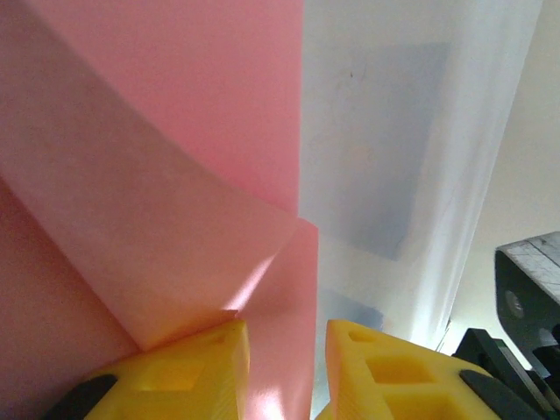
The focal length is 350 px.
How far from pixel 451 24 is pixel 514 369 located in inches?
6.67

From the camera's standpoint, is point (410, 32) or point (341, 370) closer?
point (341, 370)

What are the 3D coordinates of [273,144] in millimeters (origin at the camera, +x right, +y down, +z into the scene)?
(-2, -17, 90)

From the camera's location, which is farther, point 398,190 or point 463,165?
point 463,165

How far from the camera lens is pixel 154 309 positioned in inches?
2.89

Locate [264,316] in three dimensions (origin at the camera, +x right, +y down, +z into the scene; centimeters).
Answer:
(-0.5, 3.4, 10.9)

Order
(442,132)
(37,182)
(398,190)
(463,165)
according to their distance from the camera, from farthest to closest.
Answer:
(463,165), (442,132), (398,190), (37,182)

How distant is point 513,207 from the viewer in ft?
1.826

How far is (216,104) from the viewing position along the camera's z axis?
0.072 m

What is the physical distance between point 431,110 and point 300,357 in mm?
148

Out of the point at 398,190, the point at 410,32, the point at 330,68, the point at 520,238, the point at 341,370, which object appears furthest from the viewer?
the point at 520,238

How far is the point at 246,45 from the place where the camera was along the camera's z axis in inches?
2.91

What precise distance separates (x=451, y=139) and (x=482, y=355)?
15.7cm

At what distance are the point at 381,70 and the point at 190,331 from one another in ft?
0.364

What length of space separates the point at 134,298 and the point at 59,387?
19 mm

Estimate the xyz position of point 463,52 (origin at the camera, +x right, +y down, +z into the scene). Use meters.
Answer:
(0.114, -0.098, 0.211)

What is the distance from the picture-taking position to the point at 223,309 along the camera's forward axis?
9.1 centimetres

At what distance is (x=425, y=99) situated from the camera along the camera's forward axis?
7.01 inches

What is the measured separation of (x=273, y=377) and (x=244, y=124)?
0.304 feet

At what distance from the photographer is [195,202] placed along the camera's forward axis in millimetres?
75

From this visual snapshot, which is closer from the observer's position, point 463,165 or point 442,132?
point 442,132

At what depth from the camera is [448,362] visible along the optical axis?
0.067 meters

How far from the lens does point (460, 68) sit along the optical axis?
0.717 feet
